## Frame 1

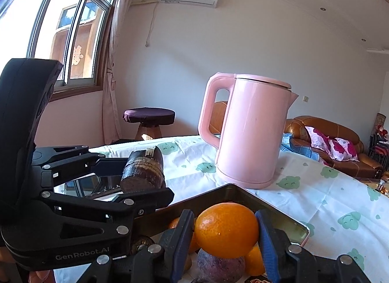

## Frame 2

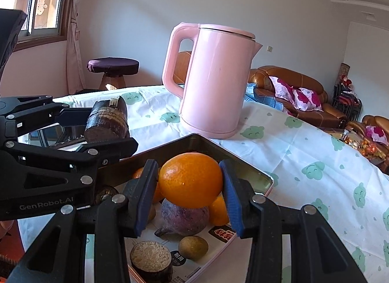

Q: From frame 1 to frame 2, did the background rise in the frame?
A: yes
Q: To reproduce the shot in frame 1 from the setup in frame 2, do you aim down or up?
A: up
